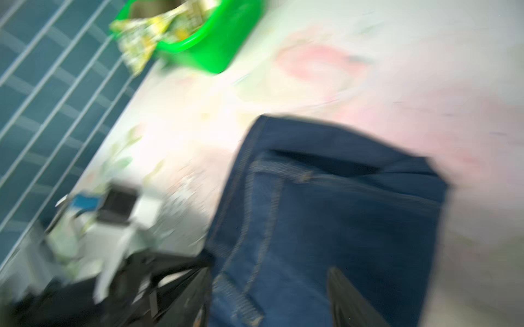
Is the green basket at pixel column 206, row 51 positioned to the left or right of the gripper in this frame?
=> left
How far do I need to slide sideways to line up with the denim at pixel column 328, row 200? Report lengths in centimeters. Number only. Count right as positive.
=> +5.9
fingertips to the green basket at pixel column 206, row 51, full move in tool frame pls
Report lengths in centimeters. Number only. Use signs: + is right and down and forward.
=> [-11.1, -11.7, +33.5]
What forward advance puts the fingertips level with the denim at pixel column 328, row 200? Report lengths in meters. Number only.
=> 0.079
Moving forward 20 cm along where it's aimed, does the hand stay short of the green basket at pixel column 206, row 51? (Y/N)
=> Y
